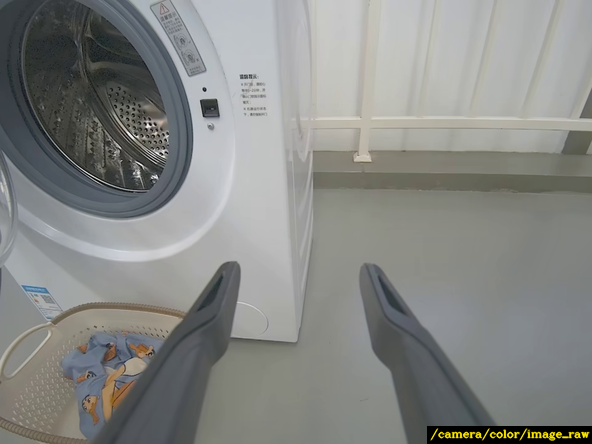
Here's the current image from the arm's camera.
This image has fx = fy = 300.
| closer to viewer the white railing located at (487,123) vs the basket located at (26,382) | The basket. |
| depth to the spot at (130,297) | 55.6 cm. |
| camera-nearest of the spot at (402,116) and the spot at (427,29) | The spot at (427,29). |
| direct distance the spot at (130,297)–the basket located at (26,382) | 19.1 cm. |
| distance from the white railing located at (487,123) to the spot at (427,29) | 39.2 cm. |
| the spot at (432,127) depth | 113.2 cm. |
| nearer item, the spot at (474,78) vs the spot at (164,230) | The spot at (164,230). |
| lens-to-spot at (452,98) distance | 108.7 cm. |
